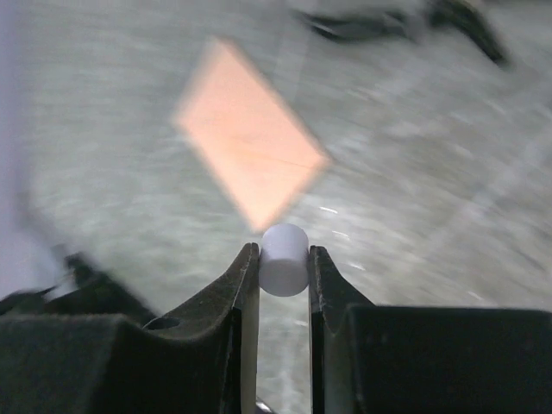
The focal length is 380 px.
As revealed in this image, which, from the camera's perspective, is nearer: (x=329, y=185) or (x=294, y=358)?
(x=294, y=358)

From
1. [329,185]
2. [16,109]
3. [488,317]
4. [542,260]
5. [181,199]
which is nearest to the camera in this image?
[488,317]

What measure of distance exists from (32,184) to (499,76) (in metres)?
0.77

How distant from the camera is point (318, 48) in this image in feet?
1.02

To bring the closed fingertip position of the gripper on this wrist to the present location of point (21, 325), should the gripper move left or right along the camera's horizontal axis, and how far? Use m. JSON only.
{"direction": "left", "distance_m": 0.029}

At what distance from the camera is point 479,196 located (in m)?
0.26

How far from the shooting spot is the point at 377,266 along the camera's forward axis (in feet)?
1.04

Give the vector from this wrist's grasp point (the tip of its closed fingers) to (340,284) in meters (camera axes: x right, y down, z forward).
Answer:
(0.011, 0.003, -0.051)

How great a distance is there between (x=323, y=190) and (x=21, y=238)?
70.9 centimetres

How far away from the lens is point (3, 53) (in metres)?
0.61

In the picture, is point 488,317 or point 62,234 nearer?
point 488,317

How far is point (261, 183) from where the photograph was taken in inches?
14.80

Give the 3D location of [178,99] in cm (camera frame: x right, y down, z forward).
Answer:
(-10.9, -12.1, 43.0)

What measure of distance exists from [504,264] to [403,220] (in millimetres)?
79

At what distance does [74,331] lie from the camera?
3.5 cm

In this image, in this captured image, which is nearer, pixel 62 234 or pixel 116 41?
pixel 116 41

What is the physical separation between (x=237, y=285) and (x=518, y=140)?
0.747ft

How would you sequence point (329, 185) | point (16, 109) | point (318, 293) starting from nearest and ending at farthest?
point (318, 293)
point (329, 185)
point (16, 109)

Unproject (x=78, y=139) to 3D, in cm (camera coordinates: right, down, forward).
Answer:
(-29.5, -10.2, 58.3)

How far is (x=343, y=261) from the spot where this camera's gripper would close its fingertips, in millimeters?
199

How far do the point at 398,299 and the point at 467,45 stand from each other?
0.665 ft

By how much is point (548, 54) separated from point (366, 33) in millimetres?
121

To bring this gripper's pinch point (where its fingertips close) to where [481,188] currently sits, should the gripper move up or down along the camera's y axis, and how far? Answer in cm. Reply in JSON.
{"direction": "up", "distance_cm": 3.1}

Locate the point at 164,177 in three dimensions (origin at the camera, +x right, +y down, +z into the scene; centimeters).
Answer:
(-13.7, -3.7, 47.4)

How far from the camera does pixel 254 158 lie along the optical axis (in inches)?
14.74

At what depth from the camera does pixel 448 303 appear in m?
0.29

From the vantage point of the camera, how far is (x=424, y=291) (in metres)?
0.30
